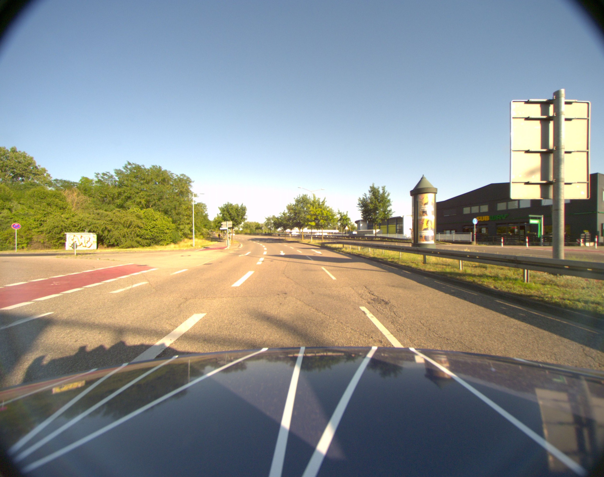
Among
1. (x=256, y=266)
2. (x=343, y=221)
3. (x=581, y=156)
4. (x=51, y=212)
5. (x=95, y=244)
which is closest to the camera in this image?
(x=581, y=156)

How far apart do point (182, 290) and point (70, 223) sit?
31.5 meters

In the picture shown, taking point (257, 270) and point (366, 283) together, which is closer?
point (366, 283)

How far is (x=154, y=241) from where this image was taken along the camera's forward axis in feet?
101

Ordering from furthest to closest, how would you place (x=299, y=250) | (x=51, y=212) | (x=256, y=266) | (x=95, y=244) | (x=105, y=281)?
1. (x=51, y=212)
2. (x=95, y=244)
3. (x=299, y=250)
4. (x=256, y=266)
5. (x=105, y=281)

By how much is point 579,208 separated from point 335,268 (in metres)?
30.3

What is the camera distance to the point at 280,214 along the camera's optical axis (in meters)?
57.9

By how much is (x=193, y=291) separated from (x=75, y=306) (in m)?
2.69

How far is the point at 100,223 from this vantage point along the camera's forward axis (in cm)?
2630

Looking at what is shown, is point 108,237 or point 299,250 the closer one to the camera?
point 299,250

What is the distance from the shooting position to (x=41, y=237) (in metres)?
24.8

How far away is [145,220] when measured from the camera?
29659mm

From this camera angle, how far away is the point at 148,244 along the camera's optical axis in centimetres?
3038

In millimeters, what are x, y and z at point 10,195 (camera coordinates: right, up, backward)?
(-42594, 6665, -30880)

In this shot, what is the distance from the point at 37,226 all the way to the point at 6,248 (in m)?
3.41

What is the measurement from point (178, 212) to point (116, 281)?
33.3 m

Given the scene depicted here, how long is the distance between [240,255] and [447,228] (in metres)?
35.2

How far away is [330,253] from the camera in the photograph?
1814 centimetres

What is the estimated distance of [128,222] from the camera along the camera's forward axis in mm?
27196

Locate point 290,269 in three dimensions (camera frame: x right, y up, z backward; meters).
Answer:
(-0.63, -1.46, -10.71)

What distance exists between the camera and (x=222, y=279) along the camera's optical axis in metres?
8.60

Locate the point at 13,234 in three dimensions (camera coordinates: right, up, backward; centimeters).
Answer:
(-3366, 71, -2462)

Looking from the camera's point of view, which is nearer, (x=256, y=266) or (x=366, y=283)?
(x=366, y=283)
